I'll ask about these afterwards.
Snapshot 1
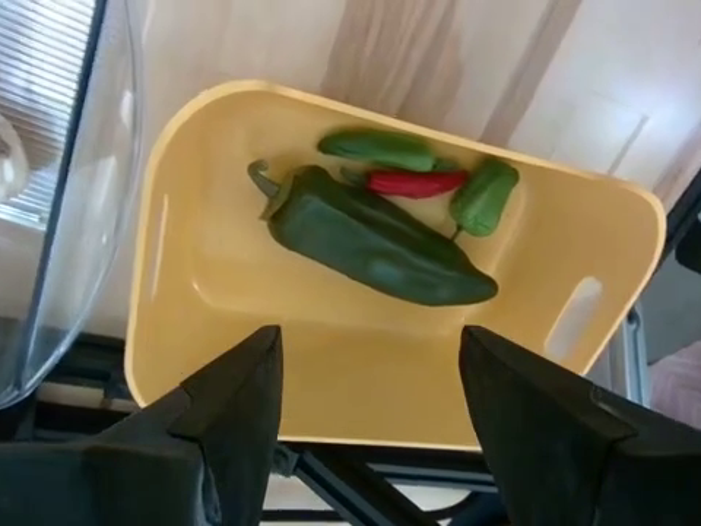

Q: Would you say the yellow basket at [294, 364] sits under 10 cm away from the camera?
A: no
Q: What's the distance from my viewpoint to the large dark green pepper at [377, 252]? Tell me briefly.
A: Approximately 22.4 cm.
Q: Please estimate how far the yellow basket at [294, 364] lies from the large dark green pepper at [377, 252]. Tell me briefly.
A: Somewhere around 7.4 cm.
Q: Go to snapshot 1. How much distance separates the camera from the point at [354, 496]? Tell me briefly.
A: 23.1 cm, roughly.
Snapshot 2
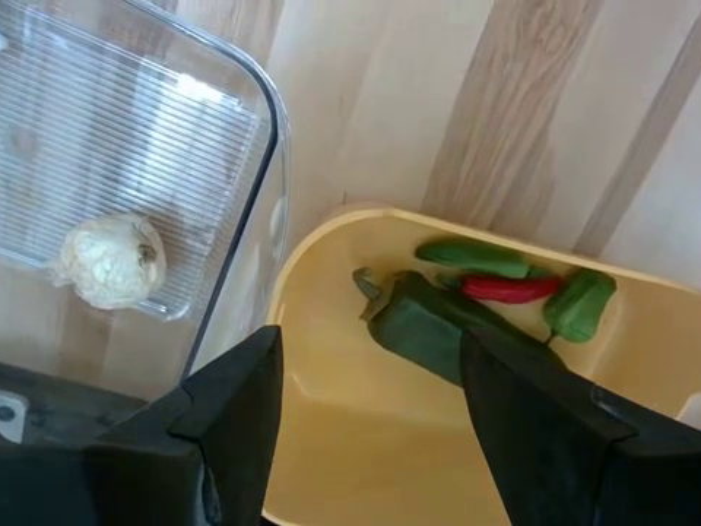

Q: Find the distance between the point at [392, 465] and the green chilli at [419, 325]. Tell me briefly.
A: It's about 8.1 cm.
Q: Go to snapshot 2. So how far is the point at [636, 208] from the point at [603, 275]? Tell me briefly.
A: About 3.9 cm.
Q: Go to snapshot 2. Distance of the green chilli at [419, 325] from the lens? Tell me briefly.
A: Around 22.3 cm.
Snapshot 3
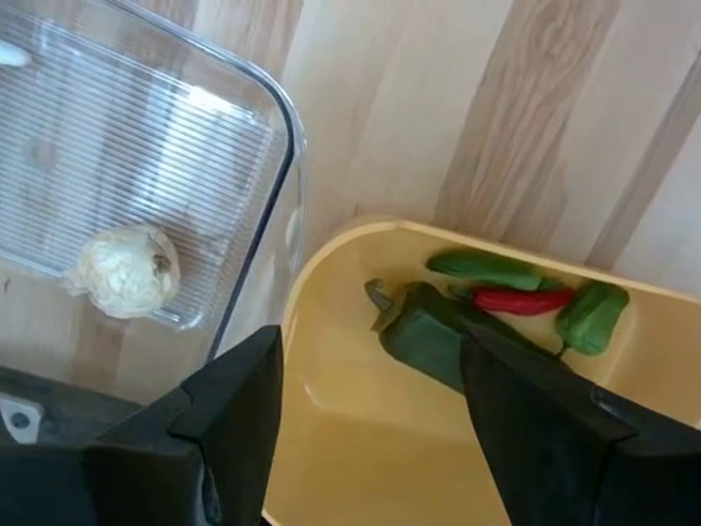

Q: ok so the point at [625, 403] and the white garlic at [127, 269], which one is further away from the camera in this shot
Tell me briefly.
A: My answer is the white garlic at [127, 269].
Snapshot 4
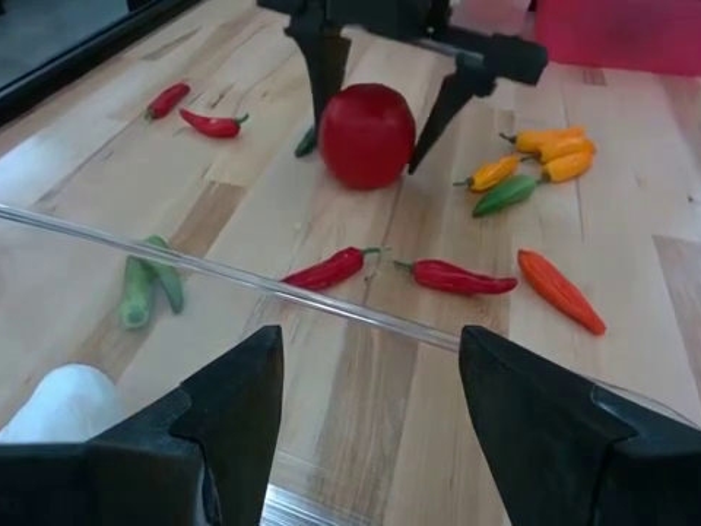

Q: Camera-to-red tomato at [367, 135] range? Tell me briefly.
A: Approximately 29.5 cm.
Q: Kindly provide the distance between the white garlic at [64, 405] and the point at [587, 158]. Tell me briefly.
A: Around 35.5 cm.
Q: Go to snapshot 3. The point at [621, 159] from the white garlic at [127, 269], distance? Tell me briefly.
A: About 23.8 cm.
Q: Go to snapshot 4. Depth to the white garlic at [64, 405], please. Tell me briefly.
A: Maybe 14.6 cm.
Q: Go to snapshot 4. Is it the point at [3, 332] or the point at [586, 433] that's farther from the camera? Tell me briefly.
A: The point at [3, 332] is the farther one.
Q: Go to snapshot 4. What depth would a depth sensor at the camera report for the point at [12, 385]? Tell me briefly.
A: 20.9 cm.
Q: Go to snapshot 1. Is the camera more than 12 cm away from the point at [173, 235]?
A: yes
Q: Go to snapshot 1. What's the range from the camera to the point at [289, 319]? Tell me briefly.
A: 26.5 cm from the camera.
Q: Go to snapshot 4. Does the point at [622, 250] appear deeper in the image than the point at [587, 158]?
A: no
